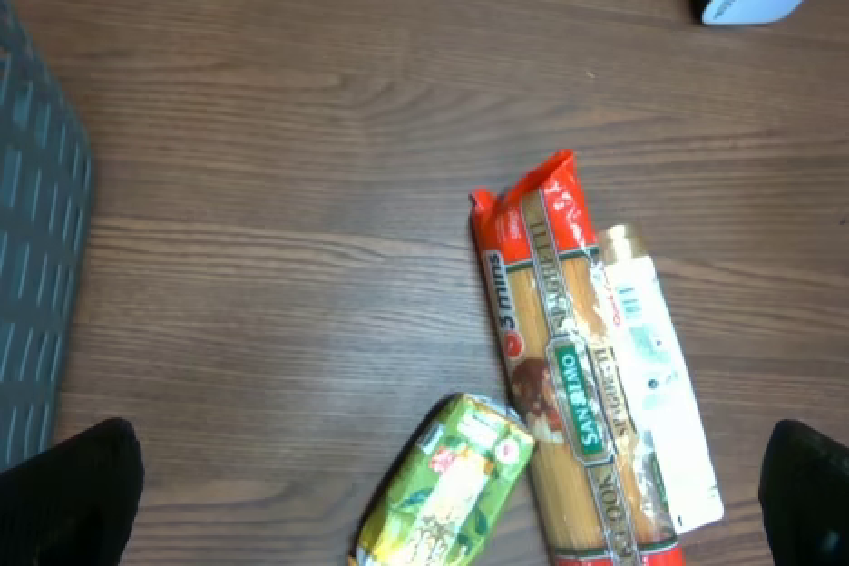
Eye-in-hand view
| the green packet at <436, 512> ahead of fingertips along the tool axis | 17 cm |
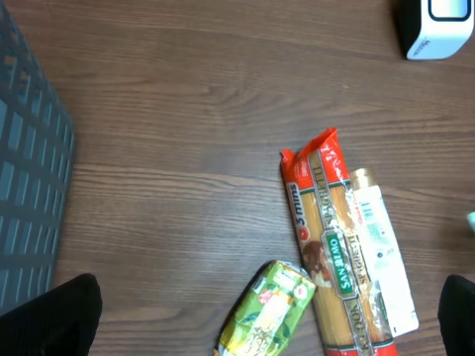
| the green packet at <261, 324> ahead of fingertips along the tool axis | 18 cm |
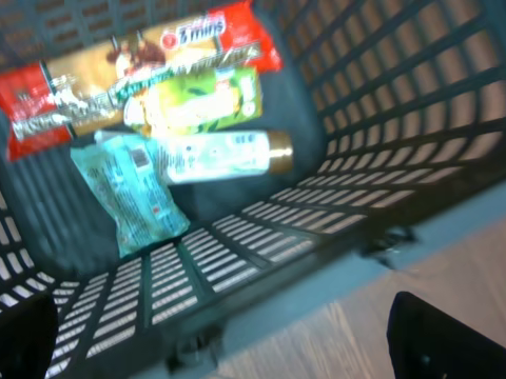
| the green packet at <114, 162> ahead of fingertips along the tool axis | 23 cm |
